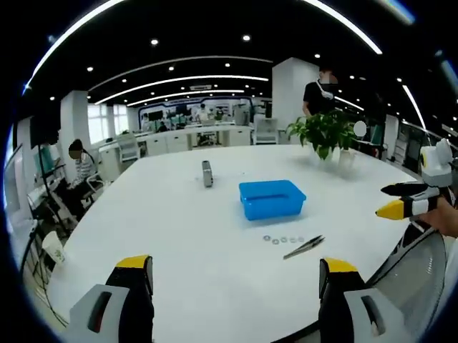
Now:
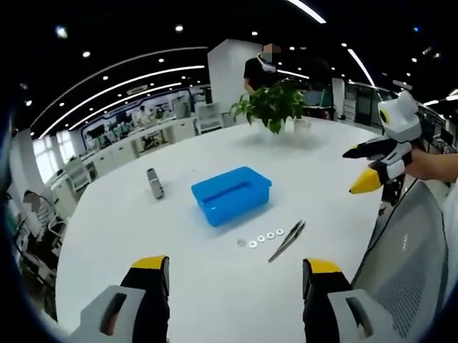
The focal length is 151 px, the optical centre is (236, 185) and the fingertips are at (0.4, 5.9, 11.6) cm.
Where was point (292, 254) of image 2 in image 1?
[305, 258]
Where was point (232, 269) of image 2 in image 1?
[252, 256]
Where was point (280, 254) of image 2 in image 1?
[296, 255]
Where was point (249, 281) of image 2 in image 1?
[263, 268]
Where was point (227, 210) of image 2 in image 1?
[264, 210]
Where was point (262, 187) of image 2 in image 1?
[298, 199]
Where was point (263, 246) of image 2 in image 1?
[284, 246]
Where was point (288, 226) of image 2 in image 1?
[309, 237]
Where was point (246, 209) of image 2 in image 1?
[279, 214]
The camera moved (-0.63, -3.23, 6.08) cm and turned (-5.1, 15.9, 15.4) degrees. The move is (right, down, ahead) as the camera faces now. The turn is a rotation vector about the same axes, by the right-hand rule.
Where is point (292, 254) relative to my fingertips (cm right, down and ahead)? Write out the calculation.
In image 1: (305, 258)
Lens distortion: large, but it has little effect on this depth
With the camera's turn undone = (305, 258) rotated by (5.1, -15.9, -15.4) degrees = (271, 223)
Disparity in y = 223 − 254 = -31 px
Pixels from centre = 223 − 185 = 38 px
Depth = (focal length × move down − pixels from centre × move ahead) ÷ disparity = (151 × (-3.23) − 38 × 6.08) ÷ (-31) = (-487.73 − 231.04) ÷ (-31) = -718.77 ÷ (-31) = 23.2 cm
Right of the camera ≈ 9.7 cm
Down from the camera ≈ 11.9 cm
Offset = (right, down, depth) − fingertips = (9.7, 11.9, 23.2) − (0.4, 5.9, 11.6) = (9.3, 6.0, 11.6) cm
Would the fingertips close on that exact spot? no
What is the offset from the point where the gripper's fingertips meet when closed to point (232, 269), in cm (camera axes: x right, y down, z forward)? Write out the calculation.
In image 1: (252, 256)
Lens distortion: too large to triangulate
Depth by eye ≈ 22.9 cm
Right of the camera ≈ -0.8 cm
Down from the camera ≈ 14.3 cm
Offset = (right, down, depth) − fingertips = (-0.8, 14.3, 22.9) − (0.4, 5.9, 11.6) = (-1.2, 8.4, 11.3) cm
Would the fingertips close on that exact spot? no
